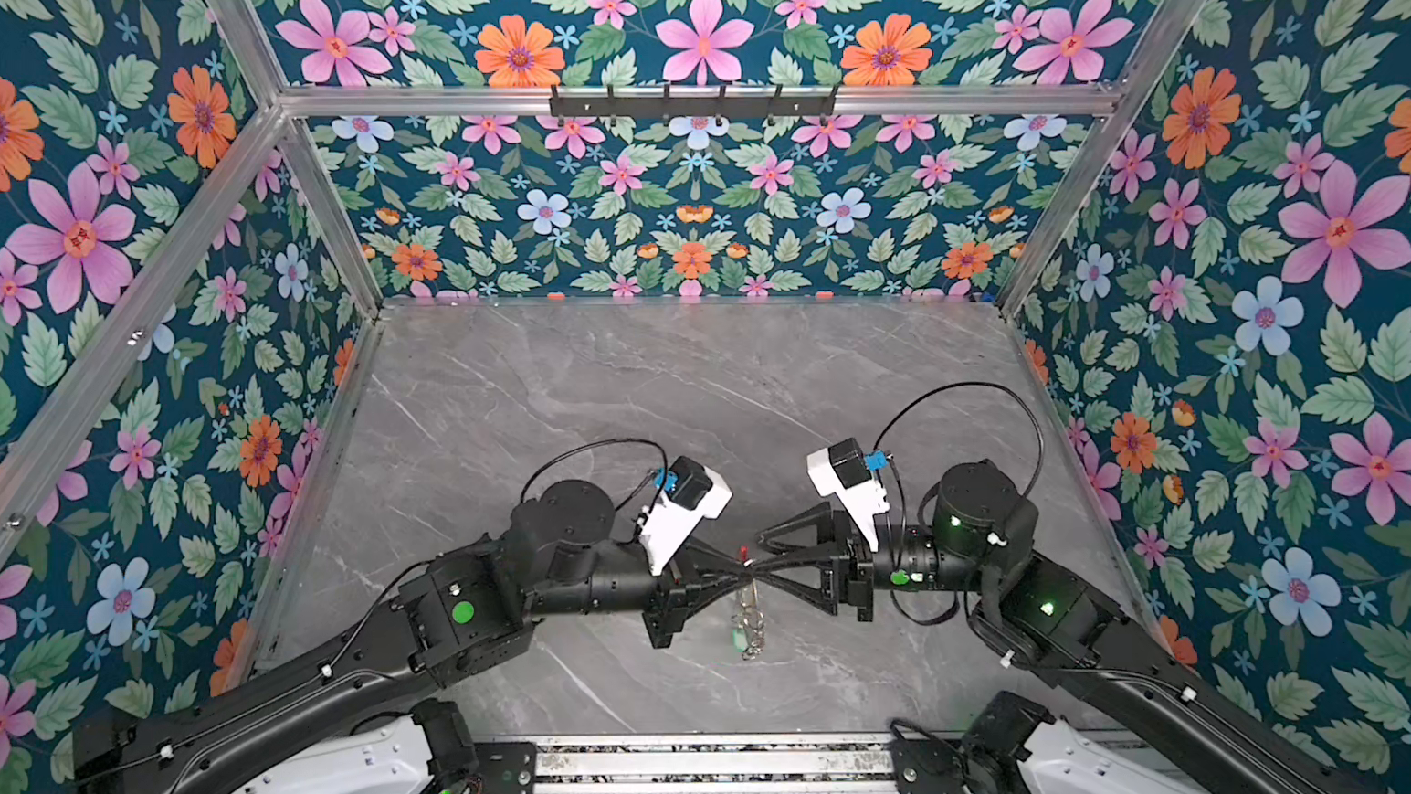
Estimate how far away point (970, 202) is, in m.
1.113
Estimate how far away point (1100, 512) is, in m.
1.021
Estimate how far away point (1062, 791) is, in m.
0.607
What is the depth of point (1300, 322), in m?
0.714
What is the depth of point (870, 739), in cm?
78.8
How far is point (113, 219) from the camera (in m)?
0.702
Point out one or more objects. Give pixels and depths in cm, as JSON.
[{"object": "aluminium base rail", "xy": [819, 773], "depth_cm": 76.8}, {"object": "black hook rail", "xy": [721, 105], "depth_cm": 93.3}]
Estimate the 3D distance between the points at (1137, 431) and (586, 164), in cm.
90.4
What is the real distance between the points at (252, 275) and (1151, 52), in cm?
125.8
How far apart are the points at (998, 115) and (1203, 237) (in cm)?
31.3
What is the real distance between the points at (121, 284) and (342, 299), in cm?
48.5
